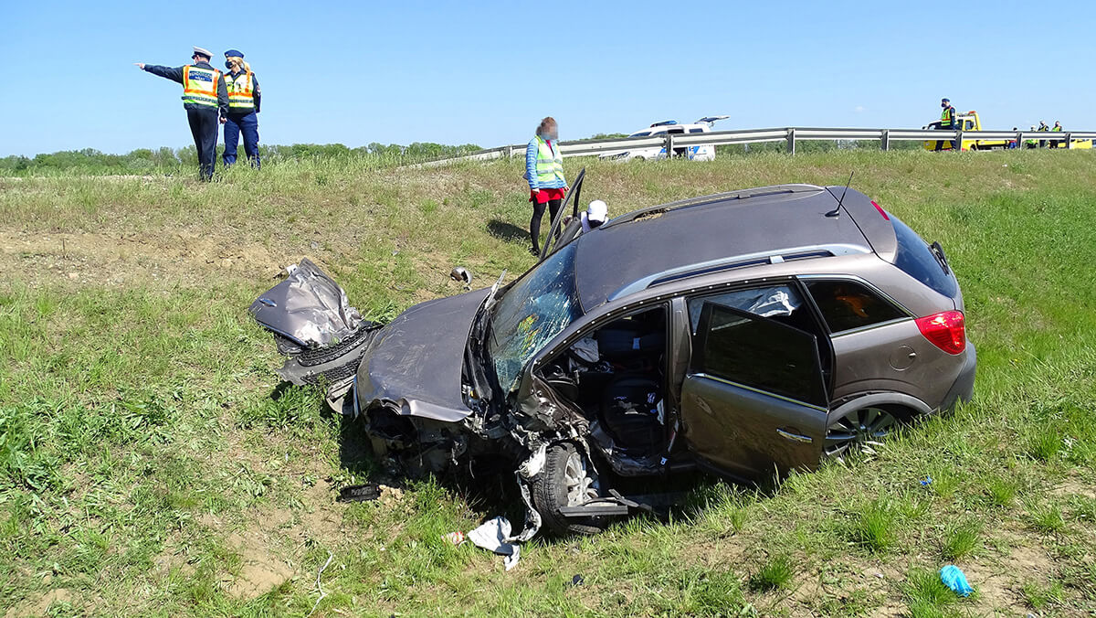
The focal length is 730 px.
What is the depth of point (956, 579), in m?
3.180
